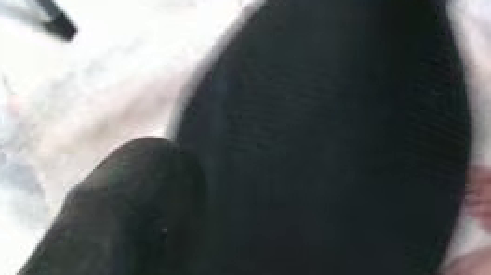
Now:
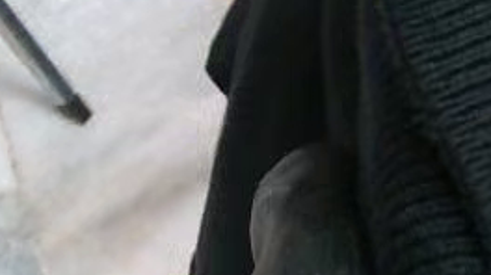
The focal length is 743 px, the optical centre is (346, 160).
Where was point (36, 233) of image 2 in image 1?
[30, 143]
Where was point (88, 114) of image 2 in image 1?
[74, 30]
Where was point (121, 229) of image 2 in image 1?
[111, 139]
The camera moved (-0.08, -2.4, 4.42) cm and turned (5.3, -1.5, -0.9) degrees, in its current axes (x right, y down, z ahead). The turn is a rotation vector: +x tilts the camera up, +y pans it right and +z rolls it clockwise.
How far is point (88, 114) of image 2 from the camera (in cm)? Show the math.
Match in image 1: (74, 30)
Lens distortion: small
Without the rotation = (74, 30) rotated by (-5.3, 1.5, 0.9) degrees = (100, 97)
Parallax in y = 97 - 114 = -17 px
Pixels from centre = 97 - 160 = -63 px
Depth = (focal length × move down - pixels from centre × move ahead) / parallax = (743 × (-2.4) - (-63) × 4.42) / (-17) = (-1783.2 - (-278.46)) / (-17) = -1504.74 / (-17) = 88.5 cm
